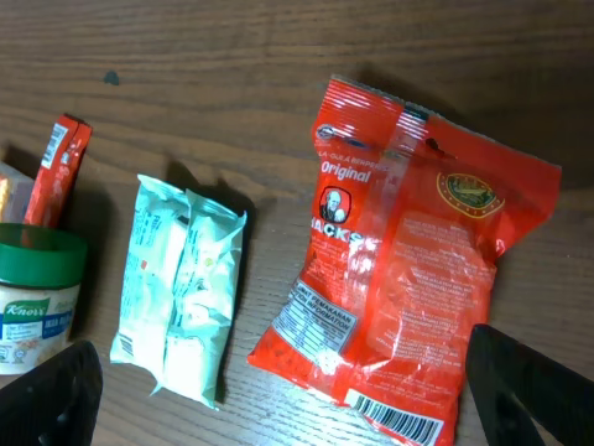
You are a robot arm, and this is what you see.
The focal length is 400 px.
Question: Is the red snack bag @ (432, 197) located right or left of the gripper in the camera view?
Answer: Right

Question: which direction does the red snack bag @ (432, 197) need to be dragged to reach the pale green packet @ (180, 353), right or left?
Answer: Left

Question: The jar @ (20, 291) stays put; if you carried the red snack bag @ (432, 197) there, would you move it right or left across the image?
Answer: Left

